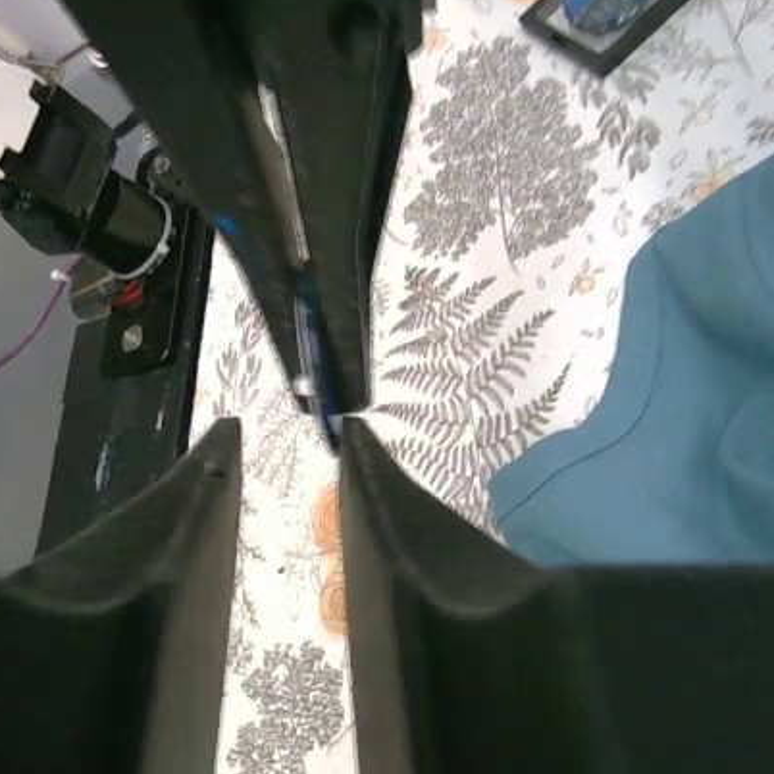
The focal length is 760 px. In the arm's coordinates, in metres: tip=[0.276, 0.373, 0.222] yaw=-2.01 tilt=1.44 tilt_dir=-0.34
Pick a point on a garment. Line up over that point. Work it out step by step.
Garment: pixel (734, 443)
Where the gripper would land: (588, 603)
Offset right in the picture ~ 0.065 m
Offset up in the picture ~ 0.043 m
Picture right, in the arm's axes = (cos(yaw), sin(yaw)) = (cos(-2.01), sin(-2.01)) = (-0.425, -0.905)
Picture up, in the arm's axes = (-sin(yaw), cos(yaw)) = (0.905, -0.425)
Move = offset right * picture right + offset up * picture up = 0.065 * (-0.425, -0.905) + 0.043 * (0.905, -0.425) = (0.011, -0.077) m
New position = tip + move = (0.276, 0.373) + (0.011, -0.077) = (0.287, 0.296) m
Length of the move = sqrt(0.011**2 + (-0.077)**2) = 0.078 m
Lined up before moving (within 0.02 m)? 0.078 >= 0.02, so no
